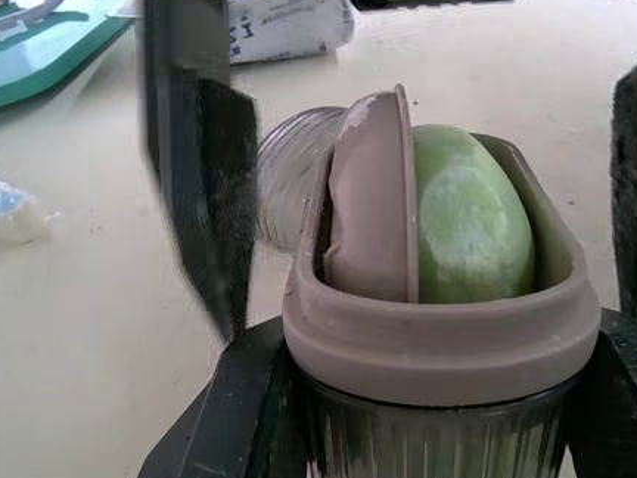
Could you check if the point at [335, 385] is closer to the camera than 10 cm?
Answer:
yes
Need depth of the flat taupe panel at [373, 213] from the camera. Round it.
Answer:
7 cm
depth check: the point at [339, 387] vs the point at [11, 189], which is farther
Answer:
the point at [11, 189]
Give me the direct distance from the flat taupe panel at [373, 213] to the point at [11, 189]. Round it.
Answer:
22 cm
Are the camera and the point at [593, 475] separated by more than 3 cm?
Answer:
yes
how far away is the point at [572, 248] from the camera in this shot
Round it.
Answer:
7 cm
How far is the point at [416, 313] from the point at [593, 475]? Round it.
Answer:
4 cm
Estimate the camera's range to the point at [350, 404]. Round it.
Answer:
7 cm
